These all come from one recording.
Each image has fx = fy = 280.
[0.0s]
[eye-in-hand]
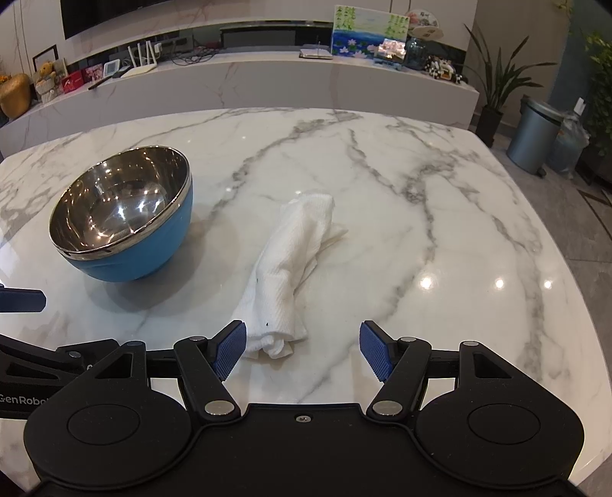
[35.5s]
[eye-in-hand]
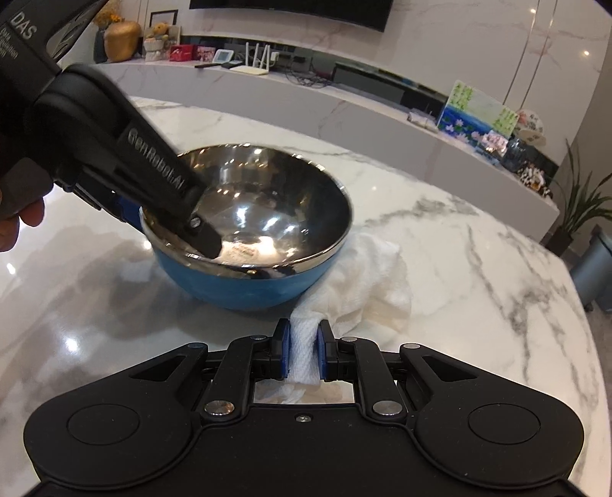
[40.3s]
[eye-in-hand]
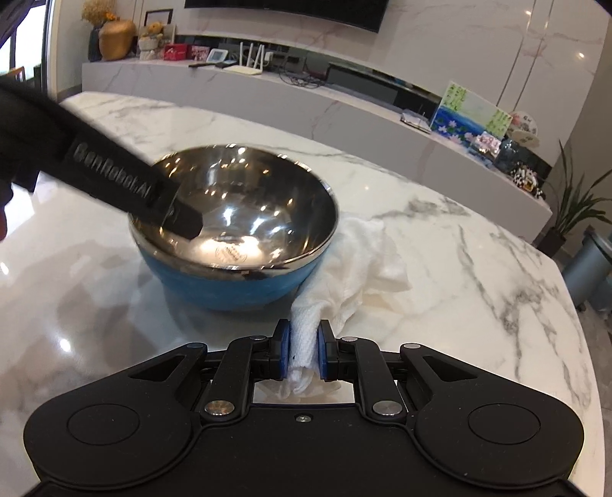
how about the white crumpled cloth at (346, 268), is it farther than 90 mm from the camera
Yes
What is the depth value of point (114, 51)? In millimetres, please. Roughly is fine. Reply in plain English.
It's about 1320 mm away.
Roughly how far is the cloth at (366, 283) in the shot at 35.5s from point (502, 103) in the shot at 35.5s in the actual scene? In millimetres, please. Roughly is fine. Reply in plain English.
Looks like 1556 mm.
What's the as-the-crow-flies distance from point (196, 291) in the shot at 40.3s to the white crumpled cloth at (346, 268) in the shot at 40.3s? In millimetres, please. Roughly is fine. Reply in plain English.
The distance is about 80 mm.
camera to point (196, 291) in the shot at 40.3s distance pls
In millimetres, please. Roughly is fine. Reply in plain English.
Roughly 120 mm from the viewpoint.
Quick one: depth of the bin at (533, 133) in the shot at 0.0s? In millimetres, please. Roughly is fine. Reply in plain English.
1068 mm.
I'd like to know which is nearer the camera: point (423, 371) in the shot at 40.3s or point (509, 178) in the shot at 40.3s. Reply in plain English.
Point (423, 371) in the shot at 40.3s, by the look of it.
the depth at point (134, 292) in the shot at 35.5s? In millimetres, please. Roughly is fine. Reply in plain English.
Depth: 176 mm.
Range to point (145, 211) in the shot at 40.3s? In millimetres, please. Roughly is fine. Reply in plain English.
Roughly 93 mm from the viewpoint.
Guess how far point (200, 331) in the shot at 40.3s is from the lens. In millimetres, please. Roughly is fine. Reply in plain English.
It's about 171 mm away.
